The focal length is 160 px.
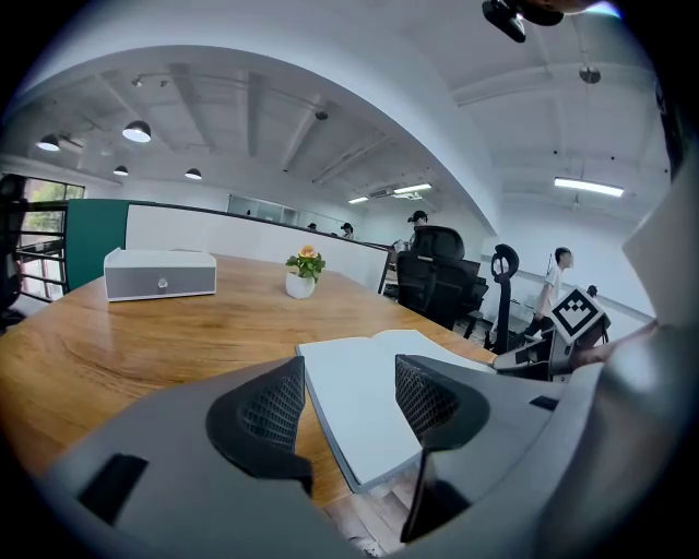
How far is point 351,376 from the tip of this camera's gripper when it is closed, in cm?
13.1

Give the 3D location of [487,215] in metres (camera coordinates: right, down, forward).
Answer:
(2.631, -1.188, 2.469)

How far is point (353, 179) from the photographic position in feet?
16.633

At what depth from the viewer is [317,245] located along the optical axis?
106.1cm

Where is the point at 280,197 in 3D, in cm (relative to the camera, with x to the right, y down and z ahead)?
(-224.9, -268.5, 490.4)

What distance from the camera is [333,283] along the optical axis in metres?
0.773

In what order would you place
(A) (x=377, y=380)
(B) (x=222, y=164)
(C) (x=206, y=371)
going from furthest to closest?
(B) (x=222, y=164) → (A) (x=377, y=380) → (C) (x=206, y=371)

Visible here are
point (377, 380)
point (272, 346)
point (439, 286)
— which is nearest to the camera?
point (377, 380)

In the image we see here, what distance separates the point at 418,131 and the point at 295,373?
6.879 ft

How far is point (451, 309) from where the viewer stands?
816 millimetres

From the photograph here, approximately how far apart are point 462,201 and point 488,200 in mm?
872

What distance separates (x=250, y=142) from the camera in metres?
3.417

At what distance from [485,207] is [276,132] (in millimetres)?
4919

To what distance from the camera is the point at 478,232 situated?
3.510 m

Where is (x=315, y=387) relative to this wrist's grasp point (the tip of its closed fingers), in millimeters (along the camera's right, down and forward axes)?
(-49, 80, 69)

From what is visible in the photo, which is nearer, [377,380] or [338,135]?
[377,380]

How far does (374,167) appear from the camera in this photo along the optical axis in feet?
13.467

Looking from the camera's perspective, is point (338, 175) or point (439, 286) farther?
point (338, 175)

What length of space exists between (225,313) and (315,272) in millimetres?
243

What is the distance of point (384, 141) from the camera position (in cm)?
289.4

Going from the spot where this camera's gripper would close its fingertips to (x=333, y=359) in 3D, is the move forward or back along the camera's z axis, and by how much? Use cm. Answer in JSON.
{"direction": "forward", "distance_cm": 13.0}

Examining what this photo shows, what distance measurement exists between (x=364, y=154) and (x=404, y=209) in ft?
6.843

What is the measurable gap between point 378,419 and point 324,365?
105 mm

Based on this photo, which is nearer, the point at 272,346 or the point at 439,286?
the point at 272,346

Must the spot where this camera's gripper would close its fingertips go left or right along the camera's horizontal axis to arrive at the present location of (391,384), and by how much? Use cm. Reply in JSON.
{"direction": "right", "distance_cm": 5.2}

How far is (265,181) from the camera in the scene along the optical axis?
4.551 metres

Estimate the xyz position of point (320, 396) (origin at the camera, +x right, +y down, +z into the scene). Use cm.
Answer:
(-3.2, 13.8, 16.6)
